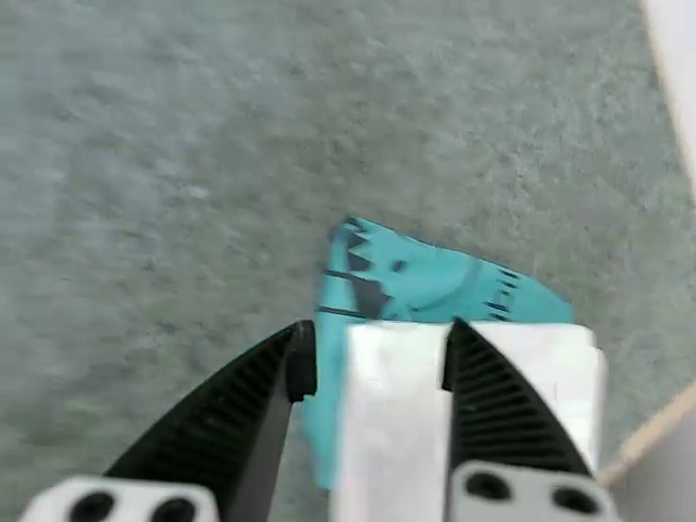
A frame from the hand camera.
Okay, point x=635, y=24 versus point x=166, y=264: which one's closer to the camera? -> point x=166, y=264
camera to point x=138, y=98 distance pls
I need it in cm. -> 25.2cm
Find the distance between point x=289, y=468 and point x=166, y=264. I need it in cm. -> 12.4cm
How much farther from the camera is point x=673, y=256 than point x=482, y=248, in cm? -> 7.0cm
